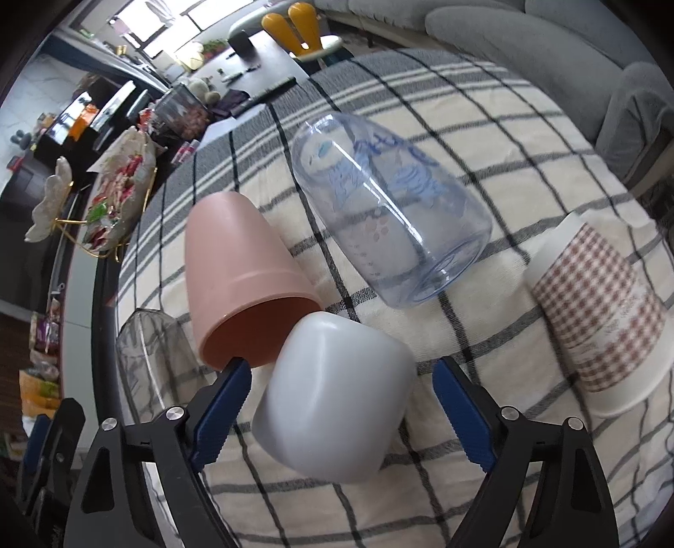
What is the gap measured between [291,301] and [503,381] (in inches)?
5.25

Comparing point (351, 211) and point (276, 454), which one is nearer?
point (276, 454)

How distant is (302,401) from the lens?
93mm

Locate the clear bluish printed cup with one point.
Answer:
[392, 207]

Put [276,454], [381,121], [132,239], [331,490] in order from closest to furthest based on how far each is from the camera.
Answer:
[276,454] → [331,490] → [381,121] → [132,239]

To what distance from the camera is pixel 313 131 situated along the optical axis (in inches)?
5.31

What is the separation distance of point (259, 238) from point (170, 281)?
16.1 cm

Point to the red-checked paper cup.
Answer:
(603,315)

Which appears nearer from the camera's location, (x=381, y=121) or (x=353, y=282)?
(x=353, y=282)

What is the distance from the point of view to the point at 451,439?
122 millimetres

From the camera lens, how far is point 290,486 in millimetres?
141

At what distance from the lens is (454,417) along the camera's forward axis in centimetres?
8.4

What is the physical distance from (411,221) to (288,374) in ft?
0.258

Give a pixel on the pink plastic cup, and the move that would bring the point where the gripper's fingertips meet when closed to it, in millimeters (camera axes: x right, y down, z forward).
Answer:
(239, 279), offset (-47, -41, -17)

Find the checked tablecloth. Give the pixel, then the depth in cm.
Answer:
(525, 126), 15.0 cm

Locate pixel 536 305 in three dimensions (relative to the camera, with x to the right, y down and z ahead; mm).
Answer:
(119, 9, 125)

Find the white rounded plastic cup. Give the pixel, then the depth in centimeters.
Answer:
(335, 398), 9.3 centimeters

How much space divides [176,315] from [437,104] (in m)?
0.315

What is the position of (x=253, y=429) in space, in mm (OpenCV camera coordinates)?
(-38, 61, 98)

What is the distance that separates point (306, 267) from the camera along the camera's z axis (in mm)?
180

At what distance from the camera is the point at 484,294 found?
138 millimetres

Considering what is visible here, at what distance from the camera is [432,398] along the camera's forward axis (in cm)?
13.3
